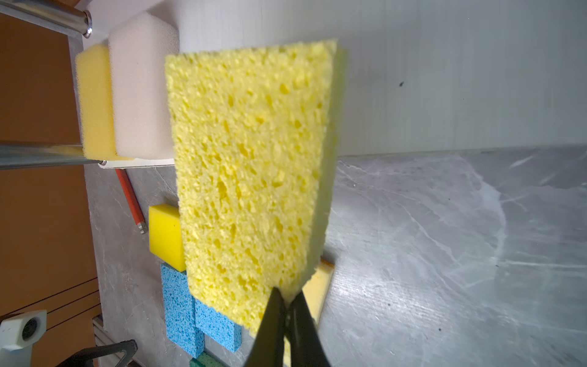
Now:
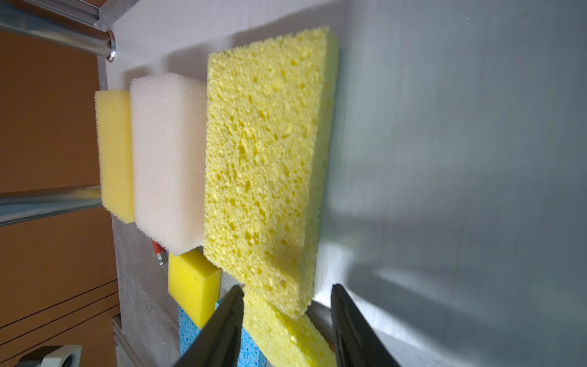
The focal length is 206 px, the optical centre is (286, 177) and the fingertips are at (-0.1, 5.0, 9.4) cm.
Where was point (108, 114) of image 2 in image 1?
[87, 70]
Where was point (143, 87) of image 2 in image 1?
[120, 31]
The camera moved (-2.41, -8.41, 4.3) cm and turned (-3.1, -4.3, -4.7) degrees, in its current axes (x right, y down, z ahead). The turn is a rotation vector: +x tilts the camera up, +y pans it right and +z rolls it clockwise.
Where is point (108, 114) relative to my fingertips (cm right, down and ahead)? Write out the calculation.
Same point in image 1: (87, 70)
Lens distortion: small
Corrected for the turn = (87, 70) rotated by (3.1, 4.3, 4.7) degrees = (119, 48)
Parallax in y = 48 - 114 = -66 px
Pixels from centre = 48 - 177 = -129 px
Depth = (focal length * move down - pixels from centre * move ahead) / parallax = (206 * (-8.41) - (-129) * 4.3) / (-66) = (-1732.46 - (-554.7)) / (-66) = -1177.76 / (-66) = 17.8 cm
Right of the camera ≈ -15.4 cm
Down from the camera ≈ -5.1 cm
Offset = (right, down, depth) - fingertips = (-15.4, -5.1, 17.8) - (-0.1, 5.0, 9.4) = (-15.3, -10.1, 8.4) cm
Between the fingers? no
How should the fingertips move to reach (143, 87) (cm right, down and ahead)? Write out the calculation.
Same point in image 1: (120, 31)
Lens distortion: small, but non-square pixels can throw off triangulation
Estimated depth ≈ 14.3 cm
Right of the camera ≈ -9.9 cm
Down from the camera ≈ -5.9 cm
Offset = (right, down, depth) - fingertips = (-9.9, -5.9, 14.3) - (-0.1, 5.0, 9.4) = (-9.8, -10.9, 4.9) cm
Between the fingers? no
